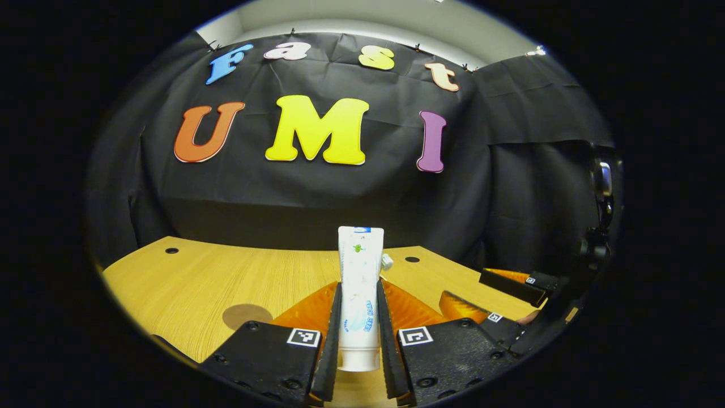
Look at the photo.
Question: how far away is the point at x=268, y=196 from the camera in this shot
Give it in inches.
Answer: The point at x=268, y=196 sits about 21in away.

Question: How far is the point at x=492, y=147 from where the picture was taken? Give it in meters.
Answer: The depth is 0.72m.

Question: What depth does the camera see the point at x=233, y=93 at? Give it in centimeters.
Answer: Somewhere near 44cm.

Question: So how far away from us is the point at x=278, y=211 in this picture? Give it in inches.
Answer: About 21in from the camera.

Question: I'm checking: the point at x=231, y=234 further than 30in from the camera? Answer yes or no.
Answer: no

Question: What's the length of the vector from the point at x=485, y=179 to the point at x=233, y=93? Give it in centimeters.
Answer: Close to 124cm.

